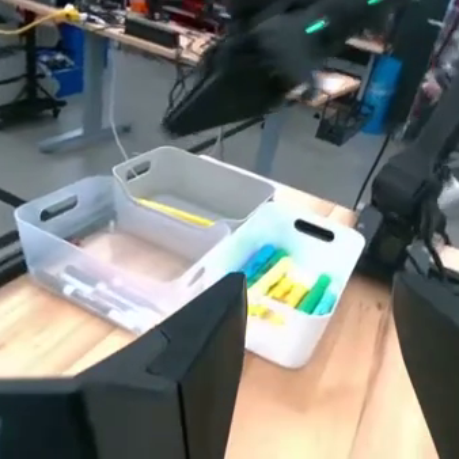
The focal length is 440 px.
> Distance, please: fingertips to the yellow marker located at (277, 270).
44.4 centimeters, roughly.
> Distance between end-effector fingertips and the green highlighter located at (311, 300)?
42.0 centimeters in a straight line.
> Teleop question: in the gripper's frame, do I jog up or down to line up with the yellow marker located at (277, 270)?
It's down.
